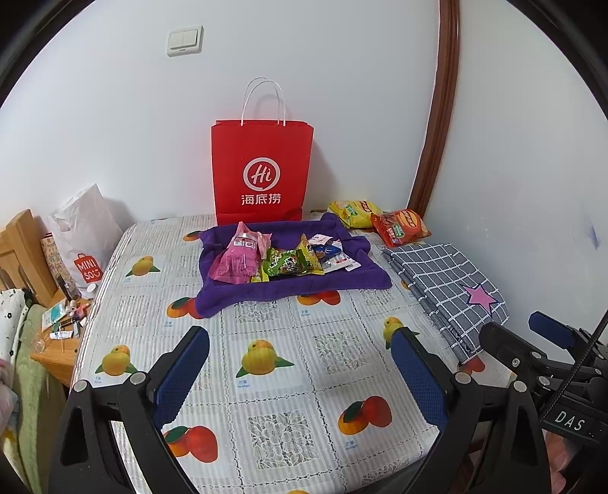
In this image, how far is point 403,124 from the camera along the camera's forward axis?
0.61 metres

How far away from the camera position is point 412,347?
0.09m

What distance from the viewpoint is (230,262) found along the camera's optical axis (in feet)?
1.38

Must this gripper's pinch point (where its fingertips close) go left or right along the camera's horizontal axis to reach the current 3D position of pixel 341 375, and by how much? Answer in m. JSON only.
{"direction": "right", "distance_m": 0.064}

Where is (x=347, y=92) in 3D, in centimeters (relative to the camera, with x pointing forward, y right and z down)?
(51.8, 13.8, -47.9)

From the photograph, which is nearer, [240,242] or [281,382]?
[281,382]

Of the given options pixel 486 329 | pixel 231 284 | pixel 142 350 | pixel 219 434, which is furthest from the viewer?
pixel 231 284

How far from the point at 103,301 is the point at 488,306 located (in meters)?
0.86

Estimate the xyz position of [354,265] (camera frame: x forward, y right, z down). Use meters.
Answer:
(0.505, 0.123, 0.005)

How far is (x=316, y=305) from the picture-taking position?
426 mm

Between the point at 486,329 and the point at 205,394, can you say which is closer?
the point at 486,329

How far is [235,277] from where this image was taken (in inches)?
16.70

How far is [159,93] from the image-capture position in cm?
39.3

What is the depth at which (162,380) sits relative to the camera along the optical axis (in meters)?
0.07

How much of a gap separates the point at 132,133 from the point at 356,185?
2.312 ft

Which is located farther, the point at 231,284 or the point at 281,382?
the point at 231,284

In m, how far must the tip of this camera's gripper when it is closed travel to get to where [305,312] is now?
0.29

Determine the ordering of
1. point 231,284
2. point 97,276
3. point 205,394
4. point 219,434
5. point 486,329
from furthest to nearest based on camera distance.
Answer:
point 97,276 > point 231,284 > point 205,394 > point 219,434 > point 486,329

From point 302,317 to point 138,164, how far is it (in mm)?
590

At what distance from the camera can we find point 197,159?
1.793ft

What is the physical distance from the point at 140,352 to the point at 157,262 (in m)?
0.23

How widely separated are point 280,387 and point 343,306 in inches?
7.79

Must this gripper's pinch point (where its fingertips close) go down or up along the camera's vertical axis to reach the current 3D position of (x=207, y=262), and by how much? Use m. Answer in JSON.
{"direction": "up", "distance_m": 0.037}

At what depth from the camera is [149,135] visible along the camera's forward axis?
0.46m

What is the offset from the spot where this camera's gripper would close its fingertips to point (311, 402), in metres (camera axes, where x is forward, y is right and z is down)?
(0.153, 0.018, 0.159)

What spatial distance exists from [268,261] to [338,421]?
30.7cm

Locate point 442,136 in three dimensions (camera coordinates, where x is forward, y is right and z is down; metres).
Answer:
(0.602, 0.496, -0.437)
